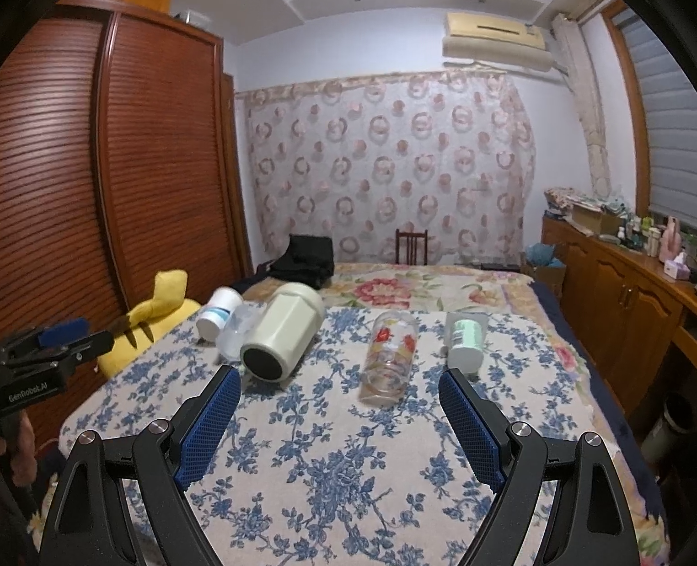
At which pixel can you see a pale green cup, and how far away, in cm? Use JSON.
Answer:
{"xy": [465, 339], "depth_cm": 32.3}

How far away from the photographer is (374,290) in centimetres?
127.4

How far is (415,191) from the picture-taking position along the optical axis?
2005mm

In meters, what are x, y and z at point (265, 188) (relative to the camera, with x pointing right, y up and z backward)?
(-0.693, 0.809, -2.222)

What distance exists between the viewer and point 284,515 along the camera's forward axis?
0.560ft

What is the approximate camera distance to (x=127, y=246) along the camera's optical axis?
742 mm

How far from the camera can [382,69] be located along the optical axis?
66.72 inches

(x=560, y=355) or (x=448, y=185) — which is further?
(x=448, y=185)

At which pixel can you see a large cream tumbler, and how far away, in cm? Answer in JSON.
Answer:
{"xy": [283, 330], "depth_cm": 33.8}

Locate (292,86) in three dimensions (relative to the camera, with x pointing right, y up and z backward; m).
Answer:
(-0.440, 1.612, -1.854)

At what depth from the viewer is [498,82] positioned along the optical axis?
4.908 feet

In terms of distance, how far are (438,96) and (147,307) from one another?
2.175m

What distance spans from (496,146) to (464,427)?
7.238ft

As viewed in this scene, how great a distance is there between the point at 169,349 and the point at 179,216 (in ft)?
2.642

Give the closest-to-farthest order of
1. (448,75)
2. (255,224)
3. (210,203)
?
(210,203) → (448,75) → (255,224)

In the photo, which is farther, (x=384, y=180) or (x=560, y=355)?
(x=384, y=180)

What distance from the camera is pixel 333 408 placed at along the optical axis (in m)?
0.296

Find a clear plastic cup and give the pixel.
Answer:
(238,335)

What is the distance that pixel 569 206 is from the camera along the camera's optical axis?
1.427 meters

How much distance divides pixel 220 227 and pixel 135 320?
0.768 meters
